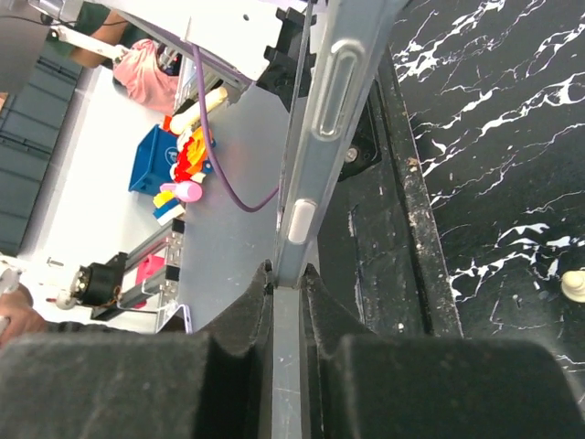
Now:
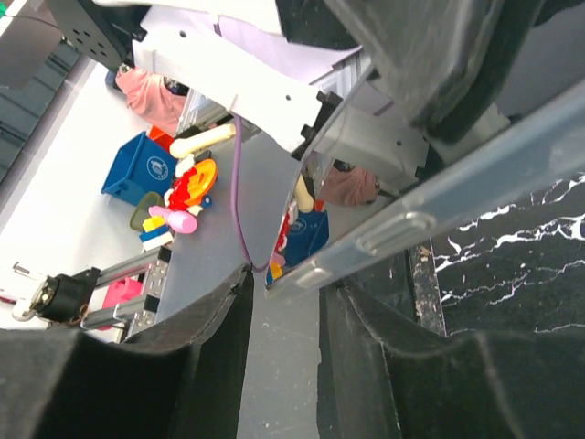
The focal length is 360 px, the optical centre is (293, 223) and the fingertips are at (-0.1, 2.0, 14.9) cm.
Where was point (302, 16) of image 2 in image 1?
out of view
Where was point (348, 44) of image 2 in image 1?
out of view
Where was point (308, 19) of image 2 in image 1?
out of view
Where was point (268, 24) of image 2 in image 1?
out of view
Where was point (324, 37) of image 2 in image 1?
out of view
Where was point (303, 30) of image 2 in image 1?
out of view
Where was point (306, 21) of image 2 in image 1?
out of view
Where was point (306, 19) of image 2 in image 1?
out of view
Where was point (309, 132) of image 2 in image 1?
[272, 53]
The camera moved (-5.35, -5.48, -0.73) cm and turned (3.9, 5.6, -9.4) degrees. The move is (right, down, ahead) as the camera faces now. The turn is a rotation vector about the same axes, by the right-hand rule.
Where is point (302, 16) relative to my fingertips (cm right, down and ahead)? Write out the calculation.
Match in image 1: out of view, so can't triangulate
Depth: about 22.5 cm
Right of the camera = (x - centre x) * depth / focal length = (302 - 293) * 22.5 / 360 = 0.6 cm
Down from the camera = (y - centre y) * depth / focal length = (16 - 223) * 22.5 / 360 = -12.9 cm
Offset = (right, down, depth) - fingertips = (0.6, -12.9, 22.5) - (-0.1, 2.0, 14.9) = (0.7, -14.9, 7.6) cm
Between the fingers? no
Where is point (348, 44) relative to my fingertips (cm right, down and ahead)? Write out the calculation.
Match in image 1: out of view, so can't triangulate
Depth: about 23.1 cm
Right of the camera = (x - centre x) * depth / focal length = (348 - 293) * 23.1 / 360 = 3.5 cm
Down from the camera = (y - centre y) * depth / focal length = (44 - 223) * 23.1 / 360 = -11.5 cm
Offset = (right, down, depth) - fingertips = (3.5, -11.5, 23.1) - (-0.1, 2.0, 14.9) = (3.6, -13.5, 8.2) cm
Between the fingers? no
